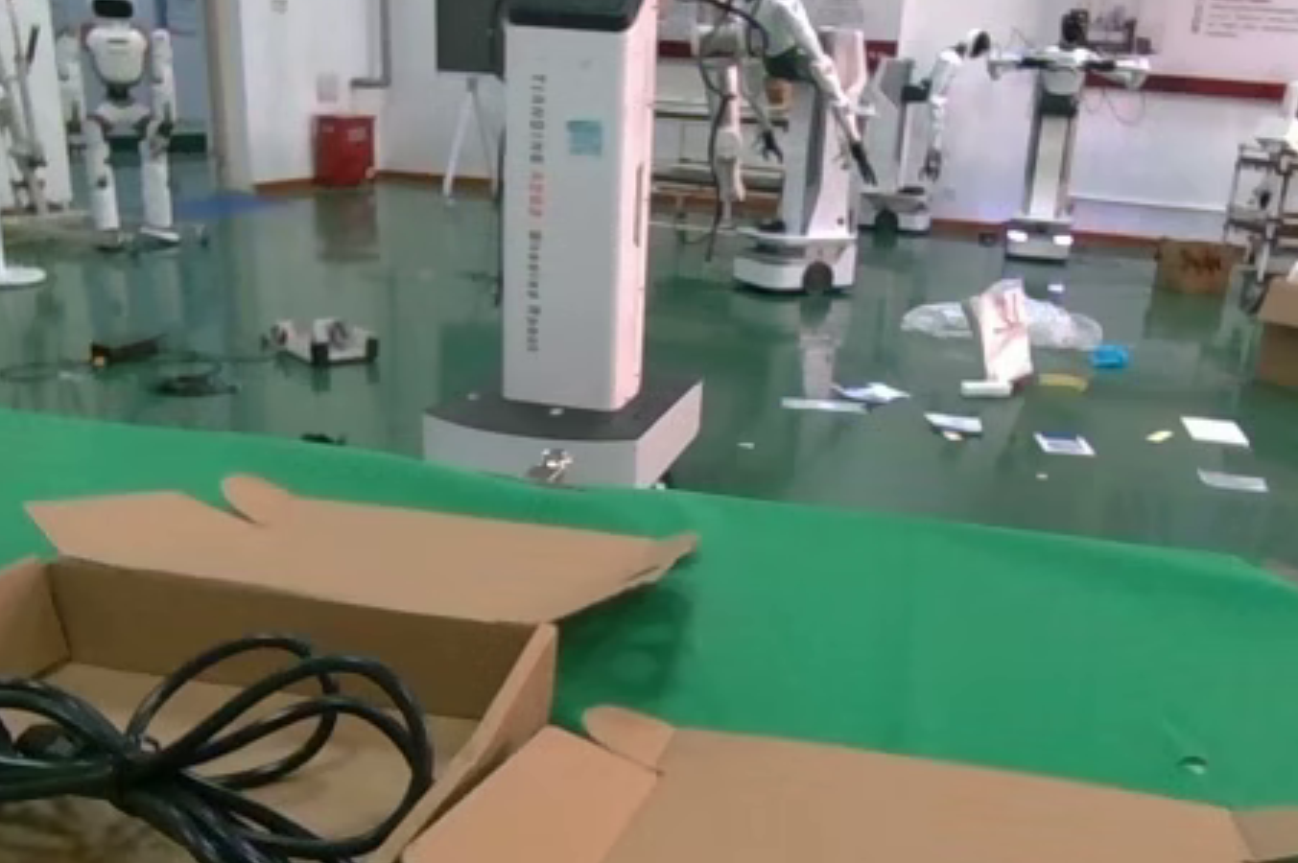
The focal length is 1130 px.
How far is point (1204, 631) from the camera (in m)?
0.647
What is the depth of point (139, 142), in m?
5.375
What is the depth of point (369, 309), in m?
4.764
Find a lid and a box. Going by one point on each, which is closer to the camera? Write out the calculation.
Lid: pixel (375, 556), depth ≈ 63.9 cm
Box: pixel (162, 576), depth ≈ 51.1 cm
Compare the depths: 51.1 < 63.9
Closer to the camera: box
